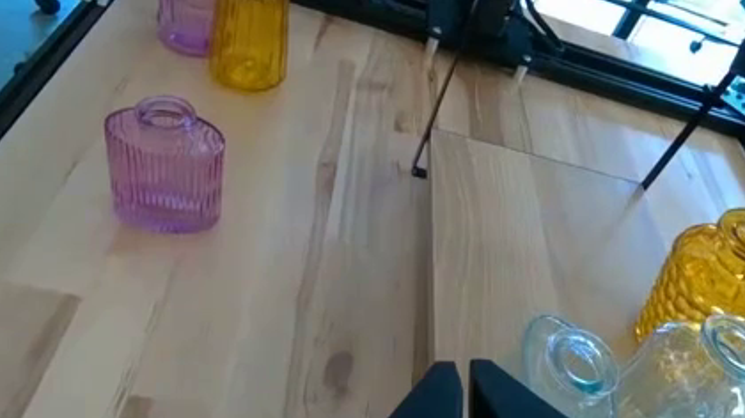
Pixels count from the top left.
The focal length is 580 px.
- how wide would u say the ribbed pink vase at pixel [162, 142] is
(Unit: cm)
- Approx. 6.6cm.
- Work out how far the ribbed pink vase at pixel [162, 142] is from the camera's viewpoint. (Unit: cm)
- Approx. 33.8cm.
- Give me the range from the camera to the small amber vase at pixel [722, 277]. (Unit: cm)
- Approx. 33.0cm.
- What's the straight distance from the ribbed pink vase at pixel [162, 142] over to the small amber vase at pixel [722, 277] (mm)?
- Approx. 335mm.
